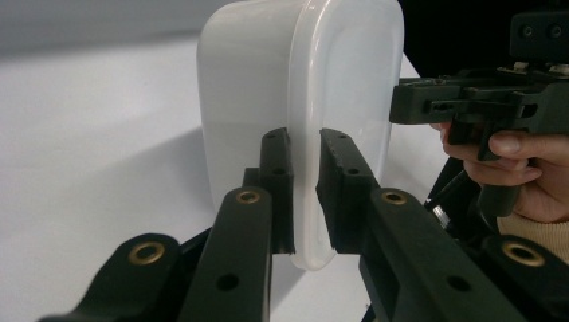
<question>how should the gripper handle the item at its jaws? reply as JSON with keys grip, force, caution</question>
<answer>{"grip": "pinch across the rim edge with both jaws", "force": "gentle but firm", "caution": "smooth surface may slip, and avoid squeezing hard enough to bend the plastic"}</answer>
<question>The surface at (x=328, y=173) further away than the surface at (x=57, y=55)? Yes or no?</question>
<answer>No</answer>
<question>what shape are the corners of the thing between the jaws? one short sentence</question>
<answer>They're rounded.</answer>
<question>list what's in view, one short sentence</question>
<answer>A white plastic container, black gripper jaws in front, a hand holding another black gripper-like device, and a pale surface behind.</answer>
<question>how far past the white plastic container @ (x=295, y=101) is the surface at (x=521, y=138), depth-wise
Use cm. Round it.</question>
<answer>Approximately 7 centimetres</answer>
